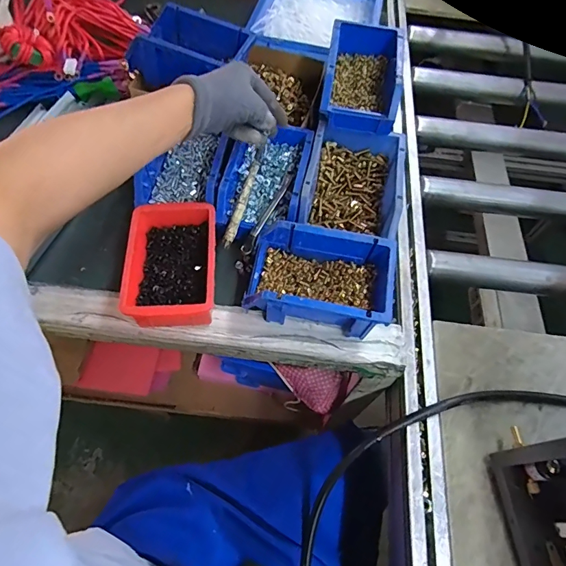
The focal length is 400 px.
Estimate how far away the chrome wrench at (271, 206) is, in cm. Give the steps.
Edges: (293, 167), (243, 254)
Real size parallel to the image plane ≈ 13.1 cm
Size in pixels = √((293 - 243)² + (254 - 167)²) = 100 px
Depth = focal length · real size / size in pixels = 400 · 13.1 / 100 = 52.4 cm
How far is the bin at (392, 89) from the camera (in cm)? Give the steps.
Edges: (372, 26), (356, 131)
Real size parallel to the image plane ≈ 14.8 cm
Size in pixels = √((372 - 356)² + (131 - 26)²) = 106 px
Depth = focal length · real size / size in pixels = 400 · 14.8 / 106 = 55.8 cm
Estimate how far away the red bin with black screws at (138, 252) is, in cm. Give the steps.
Edges: (167, 203), (167, 326)
Real size parallel to the image plane ≈ 14.8 cm
Size in pixels = 326 - 203 = 123 px
Depth = focal length · real size / size in pixels = 400 · 14.8 / 123 = 48.1 cm
